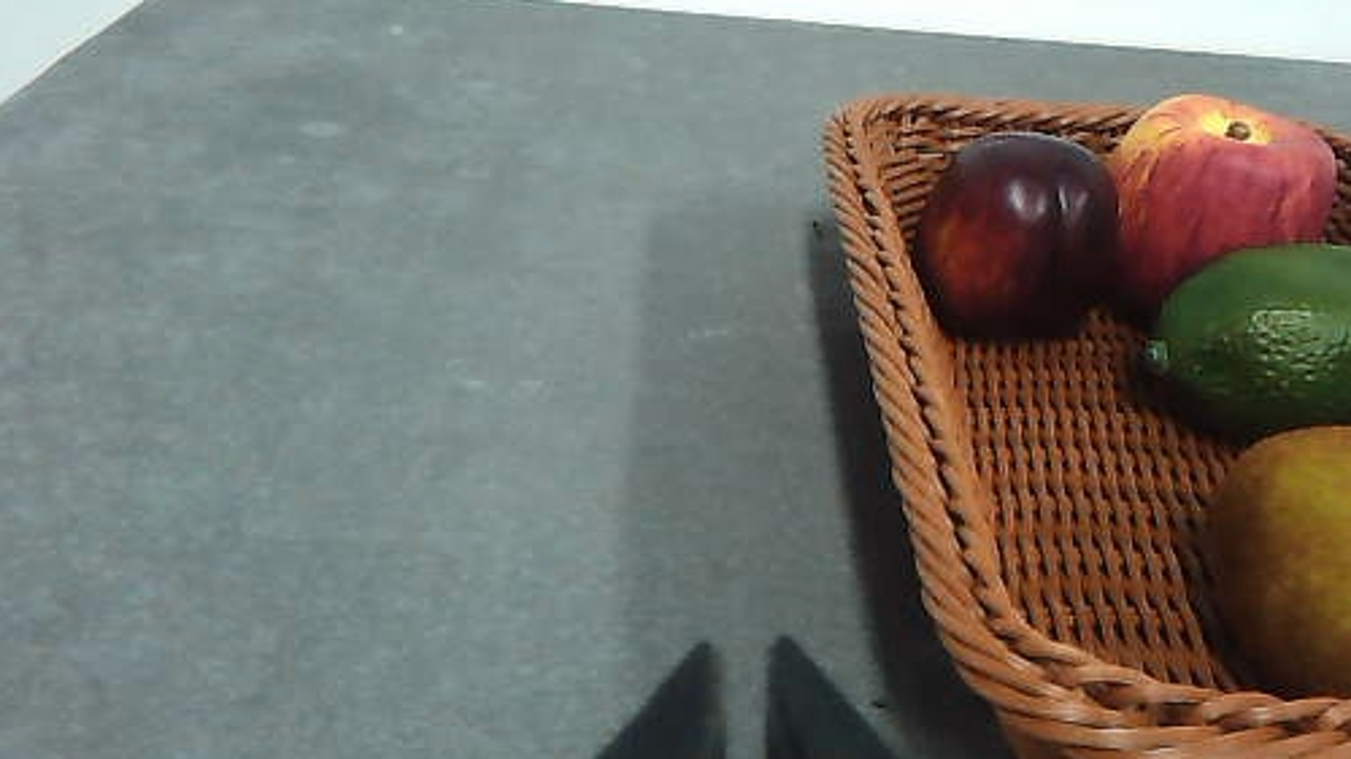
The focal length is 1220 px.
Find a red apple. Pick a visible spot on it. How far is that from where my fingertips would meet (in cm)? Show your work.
Where the fingertips would meet: at (757, 677), depth ≈ 12.3 cm
Red apple: at (1217, 176), depth ≈ 37.0 cm
Ahead = object depth - fingertip depth = 37.0 - 12.3 = 24.7 cm
Right of the fingertips ≈ 14.0 cm
Down from the fingertips ≈ -9.2 cm
Distance = sqrt(ahead^2 + right^2 + down^2) = sqrt(24.7^2 + 14.0^2 + (-9.2)^2) = 29.8 cm
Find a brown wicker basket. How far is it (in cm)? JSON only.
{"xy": [1055, 495], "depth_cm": 32.8}
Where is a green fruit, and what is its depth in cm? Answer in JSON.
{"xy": [1282, 338], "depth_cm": 33.1}
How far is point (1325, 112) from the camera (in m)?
0.654
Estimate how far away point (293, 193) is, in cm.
46.1
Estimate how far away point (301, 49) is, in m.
0.594
